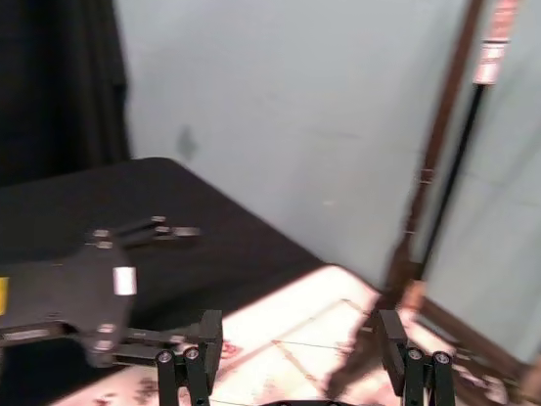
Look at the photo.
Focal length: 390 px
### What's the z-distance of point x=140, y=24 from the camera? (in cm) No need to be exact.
87 cm.

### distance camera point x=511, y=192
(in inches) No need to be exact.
13 in.

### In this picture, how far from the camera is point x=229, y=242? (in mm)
531 mm.

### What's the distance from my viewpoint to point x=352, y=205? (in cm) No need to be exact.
49 cm.

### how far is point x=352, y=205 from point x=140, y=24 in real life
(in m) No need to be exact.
0.68 m.

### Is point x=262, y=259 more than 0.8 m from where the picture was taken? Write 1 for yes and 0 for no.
0

